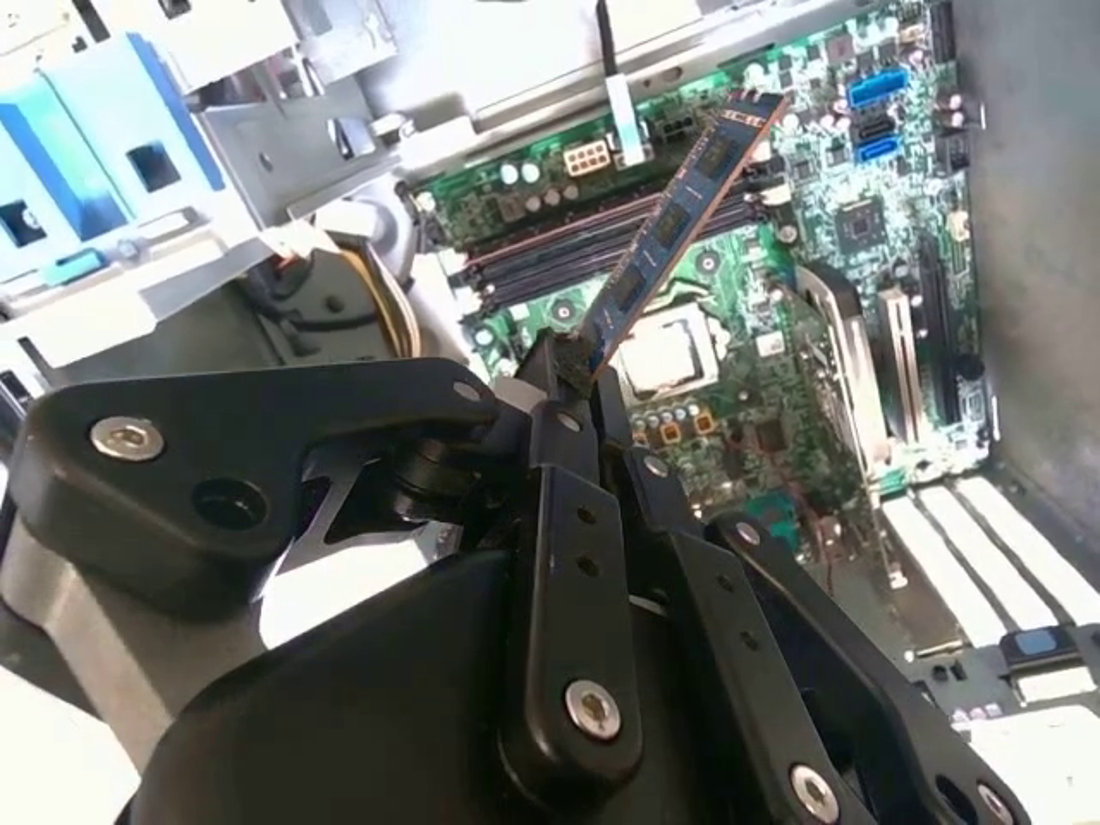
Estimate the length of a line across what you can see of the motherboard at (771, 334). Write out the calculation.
Physical size ≈ 25.2 cm
Edge pixels: (677, 90), (852, 544)
Size in the image = sqrt((852 - 677)^2 + (544 - 90)^2) = 487 px
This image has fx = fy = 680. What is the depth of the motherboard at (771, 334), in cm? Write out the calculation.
Distance = focal length * physical size / size in the image = 680 * 25.2 / 487 = 35.2 cm
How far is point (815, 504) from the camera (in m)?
0.38
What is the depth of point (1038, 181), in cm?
26.0
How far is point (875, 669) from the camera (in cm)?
9.3
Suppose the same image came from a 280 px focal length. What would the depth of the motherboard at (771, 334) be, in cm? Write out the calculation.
Distance = focal length * physical size / size in the image = 280 * 25.2 / 487 = 14.5 cm
